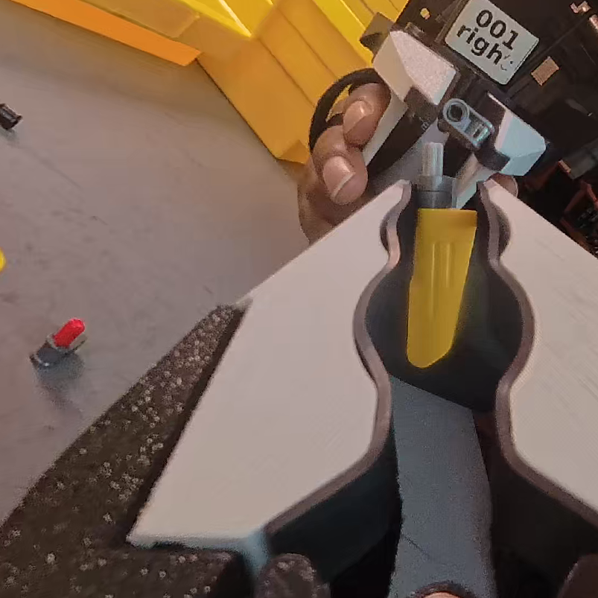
The distance from the camera to the point at x=514, y=52 is 27.5cm.
Seen from the camera, the point at x=522, y=274 lies at a depth of 9.6cm.
distance from the point at x=514, y=52 to the point at x=556, y=344 is roughly 24.4cm
The distance separating the point at x=106, y=492 and the point at x=522, y=274 is roughly 6.6cm.
As far as I can tell, the point at x=556, y=344 is 8.2cm from the camera.
The camera is separated from the point at x=106, y=492 by 7.8cm.
